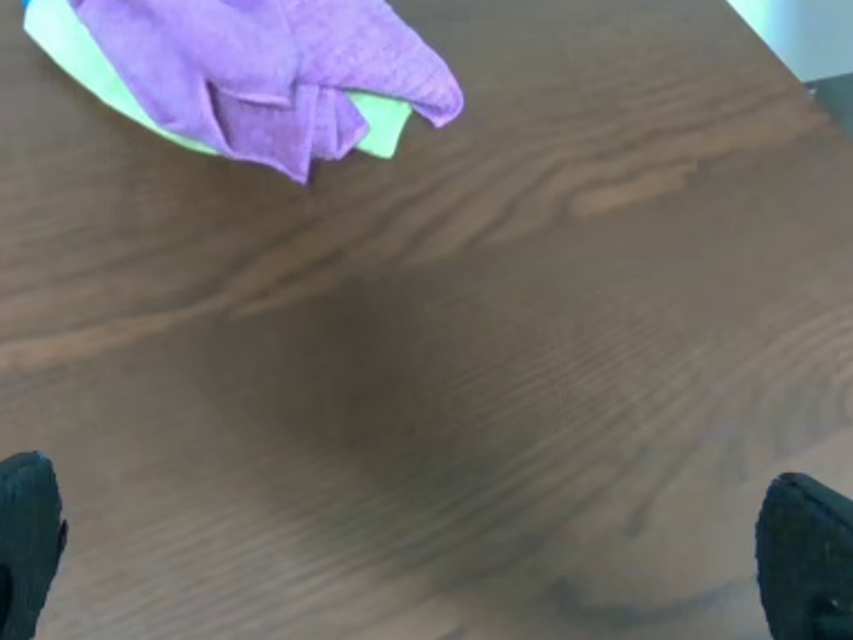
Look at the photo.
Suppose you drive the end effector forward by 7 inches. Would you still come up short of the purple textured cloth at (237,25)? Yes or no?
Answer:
Yes
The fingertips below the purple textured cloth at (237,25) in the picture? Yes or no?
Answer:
Yes
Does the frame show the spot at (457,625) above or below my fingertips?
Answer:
Below
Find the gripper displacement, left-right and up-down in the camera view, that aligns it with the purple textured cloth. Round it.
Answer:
Left 3 inches, up 1 inch
